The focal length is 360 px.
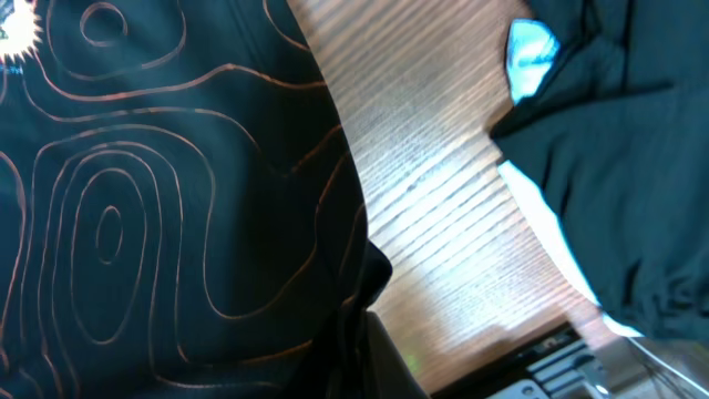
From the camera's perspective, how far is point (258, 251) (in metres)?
0.225

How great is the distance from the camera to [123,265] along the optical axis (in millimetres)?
231

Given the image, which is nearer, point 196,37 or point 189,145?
point 196,37

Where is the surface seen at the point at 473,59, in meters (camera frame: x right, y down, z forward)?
(0.066, -0.075, 0.192)

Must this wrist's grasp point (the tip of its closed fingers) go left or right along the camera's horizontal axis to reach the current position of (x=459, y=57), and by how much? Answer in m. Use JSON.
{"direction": "right", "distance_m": 0.058}

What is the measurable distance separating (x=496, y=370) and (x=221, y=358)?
0.232m

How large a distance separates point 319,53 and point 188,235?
13.4 cm

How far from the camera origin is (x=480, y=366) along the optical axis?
0.313m

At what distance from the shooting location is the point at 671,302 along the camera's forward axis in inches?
10.60

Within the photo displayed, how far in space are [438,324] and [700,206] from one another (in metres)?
0.186

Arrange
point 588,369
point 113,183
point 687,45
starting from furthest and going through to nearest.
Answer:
1. point 588,369
2. point 113,183
3. point 687,45

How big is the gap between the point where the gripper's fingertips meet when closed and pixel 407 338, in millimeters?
221

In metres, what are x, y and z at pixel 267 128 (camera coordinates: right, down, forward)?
(-0.046, -0.038, 0.196)

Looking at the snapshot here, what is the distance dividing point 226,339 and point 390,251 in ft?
0.425

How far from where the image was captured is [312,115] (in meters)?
0.196

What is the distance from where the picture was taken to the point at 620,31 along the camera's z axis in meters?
0.164

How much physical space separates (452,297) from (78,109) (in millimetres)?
270

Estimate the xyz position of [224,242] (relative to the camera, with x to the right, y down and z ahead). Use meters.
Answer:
(-0.079, 0.027, 0.223)

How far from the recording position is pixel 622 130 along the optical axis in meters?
0.187

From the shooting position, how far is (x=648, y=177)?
201 millimetres

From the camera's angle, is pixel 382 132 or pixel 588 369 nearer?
pixel 382 132

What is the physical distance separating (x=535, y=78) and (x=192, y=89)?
0.592 ft

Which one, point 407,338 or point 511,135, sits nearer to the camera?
point 511,135

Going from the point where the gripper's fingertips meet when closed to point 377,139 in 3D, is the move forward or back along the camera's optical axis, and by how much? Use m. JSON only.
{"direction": "forward", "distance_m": 0.114}

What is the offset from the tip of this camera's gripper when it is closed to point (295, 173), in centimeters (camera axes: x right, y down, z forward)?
(-3.2, -4.9, 11.1)

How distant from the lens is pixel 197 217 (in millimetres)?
217

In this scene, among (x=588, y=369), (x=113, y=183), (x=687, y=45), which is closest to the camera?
(x=687, y=45)
